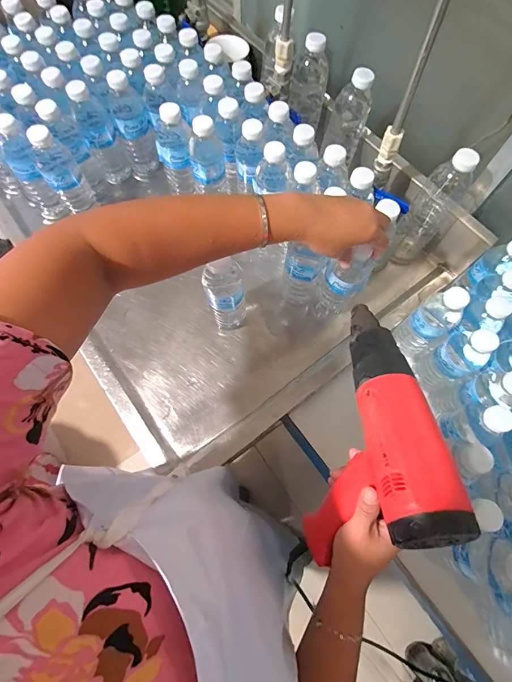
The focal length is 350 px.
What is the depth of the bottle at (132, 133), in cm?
63.9
